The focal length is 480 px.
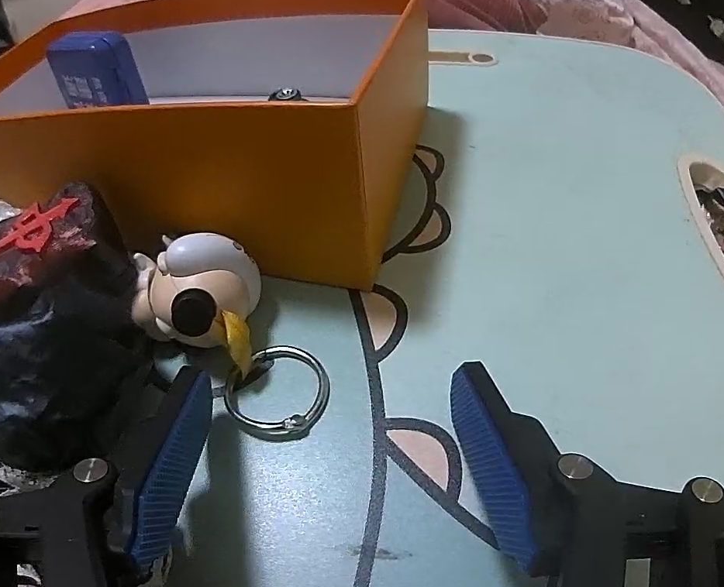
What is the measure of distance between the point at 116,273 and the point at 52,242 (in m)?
0.022

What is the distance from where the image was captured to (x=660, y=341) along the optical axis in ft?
0.435

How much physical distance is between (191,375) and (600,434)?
0.356 ft

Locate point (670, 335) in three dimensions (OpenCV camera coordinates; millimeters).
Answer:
(102, 16, 133)

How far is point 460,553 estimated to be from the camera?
0.102 meters

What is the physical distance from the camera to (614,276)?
150 millimetres

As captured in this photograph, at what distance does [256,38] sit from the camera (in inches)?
8.37

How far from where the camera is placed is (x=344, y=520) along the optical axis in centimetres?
10.9

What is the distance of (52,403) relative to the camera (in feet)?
0.300

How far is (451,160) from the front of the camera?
0.196 meters

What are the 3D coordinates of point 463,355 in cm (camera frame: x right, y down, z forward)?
(3.0, 1.8, 13.7)

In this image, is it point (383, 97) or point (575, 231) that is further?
point (575, 231)

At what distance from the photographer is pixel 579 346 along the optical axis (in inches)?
5.32

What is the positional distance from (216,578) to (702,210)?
0.219 meters

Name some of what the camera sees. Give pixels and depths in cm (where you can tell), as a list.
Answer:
- ring (276, 395)
- blue tin (94, 70): 17.8 cm
- dark bag (43, 344): 9.3 cm
- orange box (206, 182): 13.1 cm

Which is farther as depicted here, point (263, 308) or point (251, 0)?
point (251, 0)

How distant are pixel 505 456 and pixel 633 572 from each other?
0.195ft
